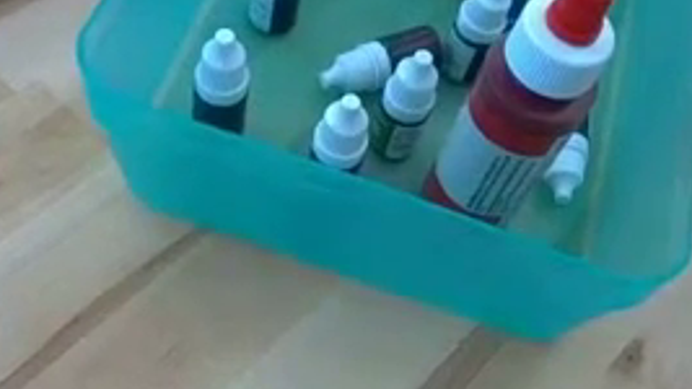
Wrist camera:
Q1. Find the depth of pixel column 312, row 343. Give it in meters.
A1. 0.277 meters

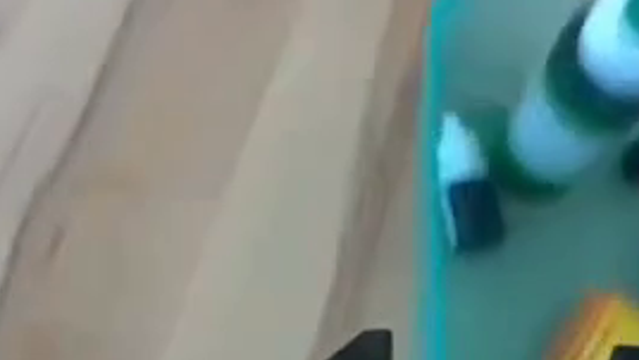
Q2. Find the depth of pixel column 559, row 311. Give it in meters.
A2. 0.260 meters

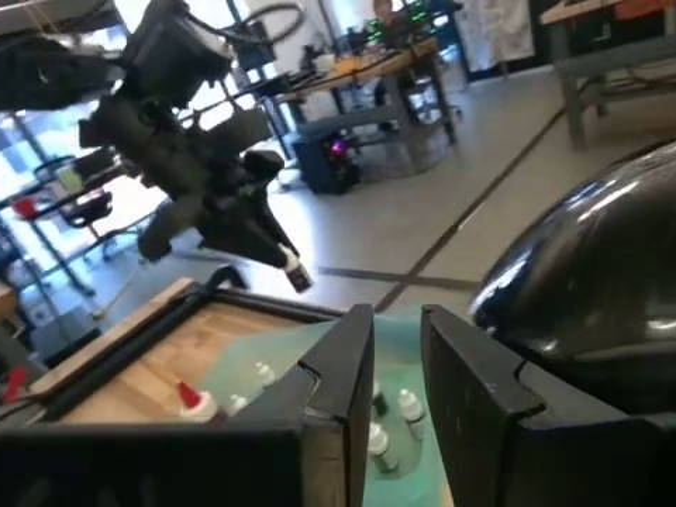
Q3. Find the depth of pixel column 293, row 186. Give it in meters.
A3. 4.659 meters

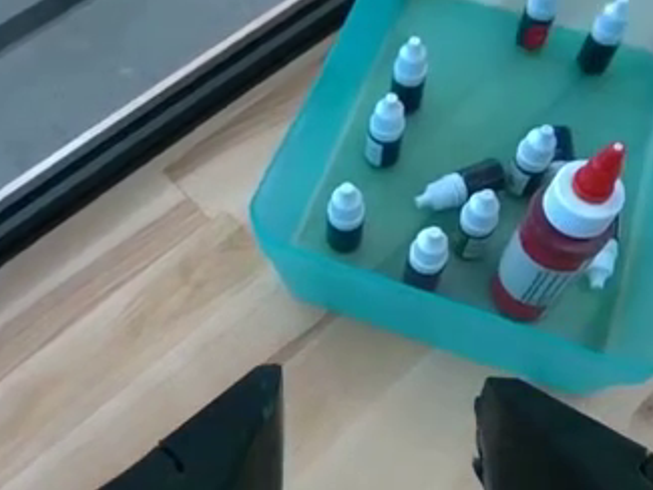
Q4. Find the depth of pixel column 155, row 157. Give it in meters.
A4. 0.373 meters

